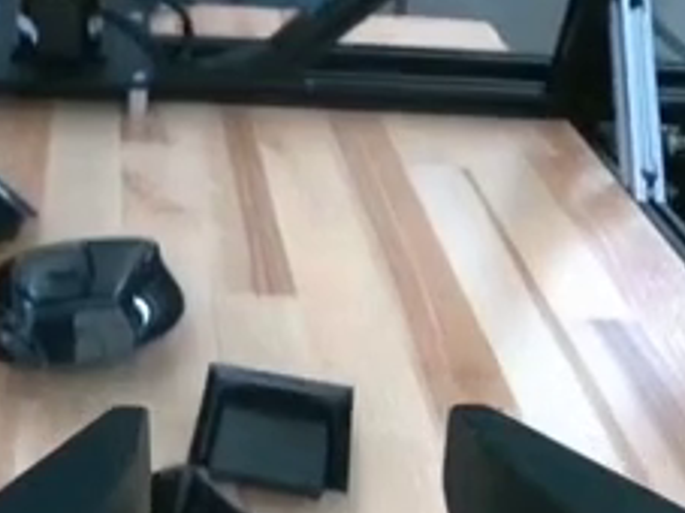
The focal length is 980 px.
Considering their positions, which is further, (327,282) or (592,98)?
(592,98)

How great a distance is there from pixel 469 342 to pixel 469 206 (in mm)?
130

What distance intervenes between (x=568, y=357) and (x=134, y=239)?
217 mm

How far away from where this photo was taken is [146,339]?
1.365 ft

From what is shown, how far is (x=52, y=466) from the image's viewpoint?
0.084 metres

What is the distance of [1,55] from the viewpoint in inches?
24.25

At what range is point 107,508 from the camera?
7.7cm

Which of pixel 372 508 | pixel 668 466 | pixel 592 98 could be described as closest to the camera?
pixel 372 508

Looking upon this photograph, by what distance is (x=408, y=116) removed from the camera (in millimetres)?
687

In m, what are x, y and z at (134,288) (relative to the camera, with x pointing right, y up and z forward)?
(-0.094, -0.014, 0.431)

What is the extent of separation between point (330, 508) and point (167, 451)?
7.0 cm

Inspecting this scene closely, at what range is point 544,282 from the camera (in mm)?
541

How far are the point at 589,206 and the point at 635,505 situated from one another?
550 millimetres

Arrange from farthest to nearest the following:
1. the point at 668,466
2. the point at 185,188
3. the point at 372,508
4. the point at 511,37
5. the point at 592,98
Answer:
the point at 511,37
the point at 592,98
the point at 185,188
the point at 668,466
the point at 372,508

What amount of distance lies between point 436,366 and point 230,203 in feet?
0.534

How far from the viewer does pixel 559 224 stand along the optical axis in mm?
593

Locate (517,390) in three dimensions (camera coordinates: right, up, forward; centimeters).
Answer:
(7.8, -6.2, 46.1)

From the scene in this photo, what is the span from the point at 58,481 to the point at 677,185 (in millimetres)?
725

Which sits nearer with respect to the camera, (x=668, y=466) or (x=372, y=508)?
(x=372, y=508)

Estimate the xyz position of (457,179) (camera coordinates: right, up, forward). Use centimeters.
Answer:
(6.8, 4.7, 62.1)

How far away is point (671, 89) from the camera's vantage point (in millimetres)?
733

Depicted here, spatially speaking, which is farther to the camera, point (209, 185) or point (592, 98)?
point (592, 98)

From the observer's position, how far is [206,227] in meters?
0.532
